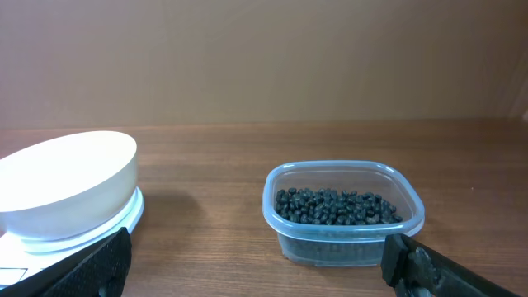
Given a maximum fingertip travel of 0.26 metres, is the bowl seen at <316, 244> within reach of the gripper?
1. Yes 2. No
1.
Seen from the wrist camera, is moving the scale seen at <28, 255> toward the bowl seen at <316, 244> a move to the right or to the left?
1. left 2. right
2.
If the gripper moves 0.07 metres forward, will its fingertips undershoot the scale seen at <28, 255>?
1. No 2. Yes
2.
